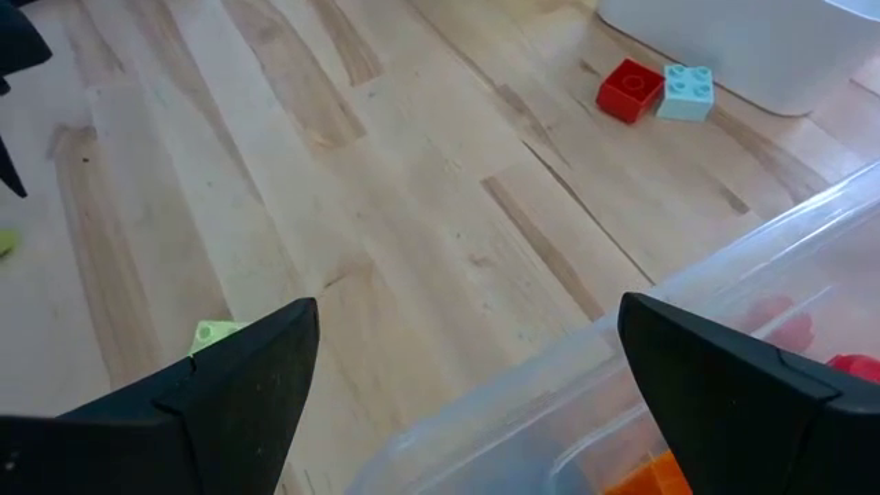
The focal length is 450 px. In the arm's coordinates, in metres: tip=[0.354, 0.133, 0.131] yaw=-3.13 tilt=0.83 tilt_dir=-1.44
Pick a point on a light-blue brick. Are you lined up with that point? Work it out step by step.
Light-blue brick: at (686, 91)
Where the gripper would land if lowered vertically: (494, 402)
Gap right in the image ≈ 0.141 m
Gap up in the image ≈ 0.195 m
Image right, in the arm's axes = (cos(yaw), sin(yaw)) = (cos(-3.13), sin(-3.13)) = (-1.000, -0.012)
Image up, in the arm's axes = (-sin(yaw), cos(yaw)) = (0.012, -1.000)
Move = gap right * image right + gap up * image up = 0.141 * (-1.000, -0.012) + 0.195 * (0.012, -1.000) = (-0.139, -0.197) m
New position = tip + move = (0.354, 0.133) + (-0.139, -0.197) = (0.215, -0.064) m
Distance to move = sqrt((-0.139)^2 + (-0.197)^2) = 0.241 m
Lined up (within 0.02 m)? 0.241 >= 0.02, so no
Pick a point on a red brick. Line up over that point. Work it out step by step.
Red brick: at (631, 90)
Where the gripper would land if lowered vertically: (494, 402)
Gap right in the image ≈ 0.104 m
Gap up in the image ≈ 0.197 m
Image right, in the arm's axes = (cos(yaw), sin(yaw)) = (cos(-3.13), sin(-3.13)) = (-1.000, -0.012)
Image up, in the arm's axes = (-sin(yaw), cos(yaw)) = (0.012, -1.000)
Move = gap right * image right + gap up * image up = 0.104 * (-1.000, -0.012) + 0.197 * (0.012, -1.000) = (-0.102, -0.198) m
New position = tip + move = (0.354, 0.133) + (-0.102, -0.198) = (0.252, -0.065) m
Distance to move = sqrt((-0.102)^2 + (-0.198)^2) = 0.223 m
Lined up already (within 0.02 m)? 0.223 >= 0.02, so no
